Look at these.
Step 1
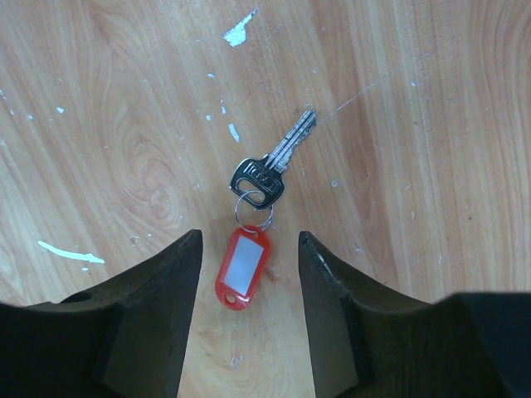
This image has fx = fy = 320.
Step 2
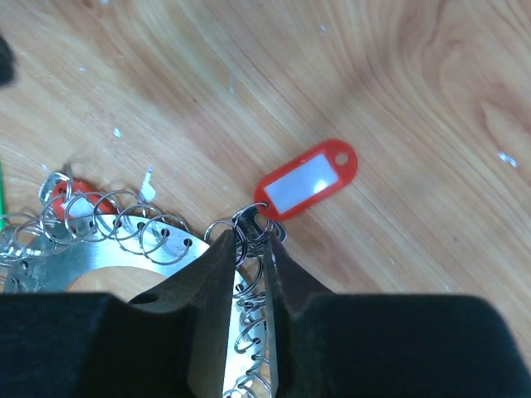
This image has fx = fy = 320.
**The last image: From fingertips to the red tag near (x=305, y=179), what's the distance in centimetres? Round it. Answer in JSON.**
{"answer_cm": 4}

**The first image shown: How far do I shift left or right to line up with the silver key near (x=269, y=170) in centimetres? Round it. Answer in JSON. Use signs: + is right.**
{"right_cm": 1}

